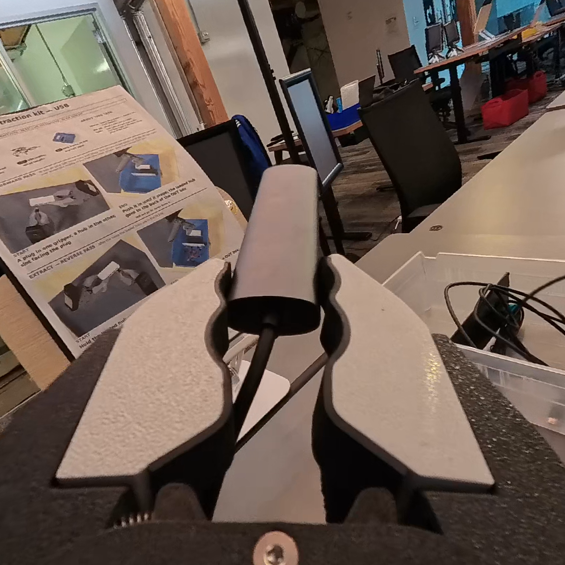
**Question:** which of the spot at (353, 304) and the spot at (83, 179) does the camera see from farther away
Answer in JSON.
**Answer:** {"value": "spot at (83, 179)"}

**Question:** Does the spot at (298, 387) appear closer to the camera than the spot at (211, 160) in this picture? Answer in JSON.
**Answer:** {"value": true}

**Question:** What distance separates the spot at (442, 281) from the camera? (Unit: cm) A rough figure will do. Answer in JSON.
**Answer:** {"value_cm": 66}

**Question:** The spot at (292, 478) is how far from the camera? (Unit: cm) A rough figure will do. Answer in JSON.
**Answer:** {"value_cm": 48}

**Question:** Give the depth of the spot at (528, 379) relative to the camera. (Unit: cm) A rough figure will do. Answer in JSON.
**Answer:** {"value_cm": 40}

